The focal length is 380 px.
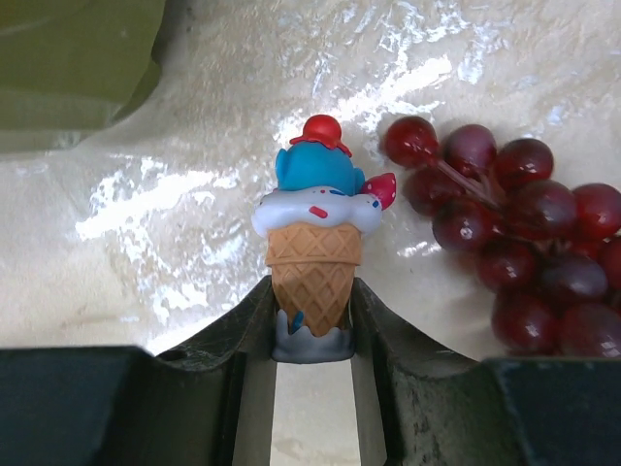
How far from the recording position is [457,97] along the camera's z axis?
0.15 meters

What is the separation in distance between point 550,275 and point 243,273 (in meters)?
0.13

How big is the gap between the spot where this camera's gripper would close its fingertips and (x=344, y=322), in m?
0.03

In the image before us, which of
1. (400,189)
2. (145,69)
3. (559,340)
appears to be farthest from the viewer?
(400,189)

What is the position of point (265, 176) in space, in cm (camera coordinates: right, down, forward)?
(-2.4, -2.8, 17.0)

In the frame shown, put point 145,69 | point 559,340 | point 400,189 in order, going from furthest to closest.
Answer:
point 400,189
point 145,69
point 559,340

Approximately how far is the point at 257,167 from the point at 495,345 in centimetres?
13.7

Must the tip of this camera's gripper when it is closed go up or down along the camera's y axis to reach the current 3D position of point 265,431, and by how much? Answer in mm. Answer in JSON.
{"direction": "down", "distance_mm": 29}

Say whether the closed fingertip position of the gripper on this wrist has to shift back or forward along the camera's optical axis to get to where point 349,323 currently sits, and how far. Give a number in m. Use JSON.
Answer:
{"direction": "back", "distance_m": 0.026}

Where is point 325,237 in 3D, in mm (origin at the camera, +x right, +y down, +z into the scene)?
(2, 0, 117)

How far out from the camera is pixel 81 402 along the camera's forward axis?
3.1 centimetres

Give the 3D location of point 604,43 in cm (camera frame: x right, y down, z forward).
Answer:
(11.0, -7.5, 14.5)

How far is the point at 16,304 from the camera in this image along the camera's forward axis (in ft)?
0.65

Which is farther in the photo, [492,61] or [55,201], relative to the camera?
[55,201]

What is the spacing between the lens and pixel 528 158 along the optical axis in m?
0.13

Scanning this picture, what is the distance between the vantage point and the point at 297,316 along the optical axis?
0.12 m

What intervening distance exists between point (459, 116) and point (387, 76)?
1.34 inches

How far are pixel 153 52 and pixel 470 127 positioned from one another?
0.444 feet

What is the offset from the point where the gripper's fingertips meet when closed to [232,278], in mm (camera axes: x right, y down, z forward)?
(-40, 1, 33)

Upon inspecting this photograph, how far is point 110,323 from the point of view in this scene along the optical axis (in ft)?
0.64

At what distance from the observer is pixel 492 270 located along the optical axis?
0.446ft

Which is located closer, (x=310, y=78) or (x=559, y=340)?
(x=559, y=340)

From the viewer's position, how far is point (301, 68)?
15.8 centimetres

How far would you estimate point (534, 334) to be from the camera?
122mm

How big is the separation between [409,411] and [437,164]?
0.11 m

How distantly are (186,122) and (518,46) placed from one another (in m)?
0.14

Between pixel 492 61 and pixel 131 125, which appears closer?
pixel 492 61
